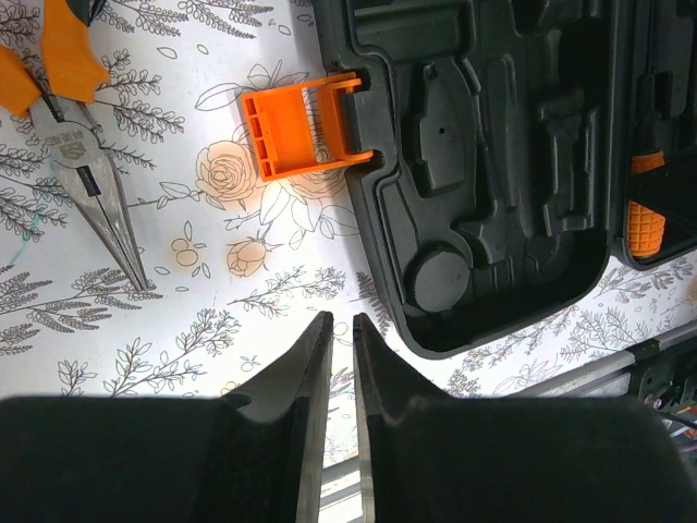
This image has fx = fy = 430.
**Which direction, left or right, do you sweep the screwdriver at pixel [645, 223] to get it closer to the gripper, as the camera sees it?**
Left.

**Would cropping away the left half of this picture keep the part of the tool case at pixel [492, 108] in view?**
Yes.

